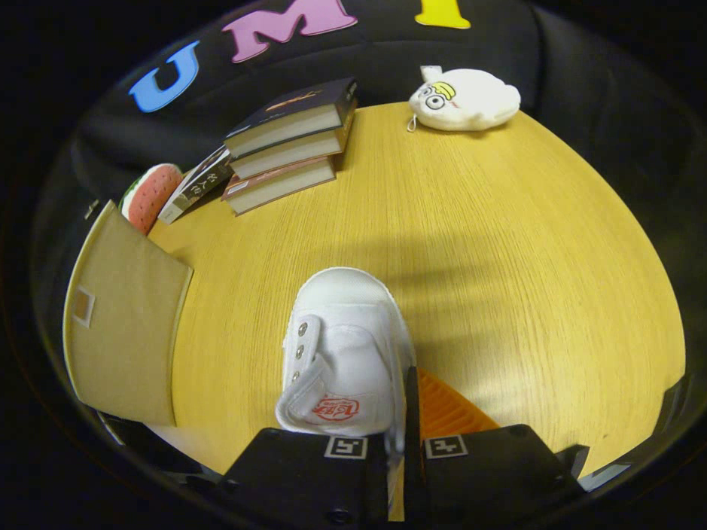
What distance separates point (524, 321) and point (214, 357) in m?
0.30

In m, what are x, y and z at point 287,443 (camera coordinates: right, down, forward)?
(-0.027, 0.069, 0.062)

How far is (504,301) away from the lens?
0.17 meters

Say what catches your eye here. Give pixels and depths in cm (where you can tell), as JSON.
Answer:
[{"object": "white canvas shoe", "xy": [348, 333]}, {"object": "white plush toy", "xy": [465, 99], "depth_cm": 25.7}, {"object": "wooden table", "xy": [510, 242], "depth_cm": 19.4}, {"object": "storage box", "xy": [122, 333]}]

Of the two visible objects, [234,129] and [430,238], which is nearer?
[430,238]

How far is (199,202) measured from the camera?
17.32 inches

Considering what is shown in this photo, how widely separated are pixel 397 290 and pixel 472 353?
8.5 cm

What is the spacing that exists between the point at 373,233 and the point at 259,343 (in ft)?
0.55

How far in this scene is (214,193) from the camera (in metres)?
0.44

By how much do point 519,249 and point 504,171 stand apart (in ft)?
0.47

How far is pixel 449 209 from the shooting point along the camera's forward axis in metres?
0.24

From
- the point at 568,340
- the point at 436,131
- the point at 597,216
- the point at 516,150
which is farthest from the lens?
the point at 436,131

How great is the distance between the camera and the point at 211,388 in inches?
7.81

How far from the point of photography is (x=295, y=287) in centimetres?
23.7

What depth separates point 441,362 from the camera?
158 mm

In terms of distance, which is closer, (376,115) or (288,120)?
(288,120)

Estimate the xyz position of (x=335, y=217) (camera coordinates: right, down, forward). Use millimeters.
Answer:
(-22, -62, 278)

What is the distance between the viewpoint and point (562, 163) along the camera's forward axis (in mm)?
231
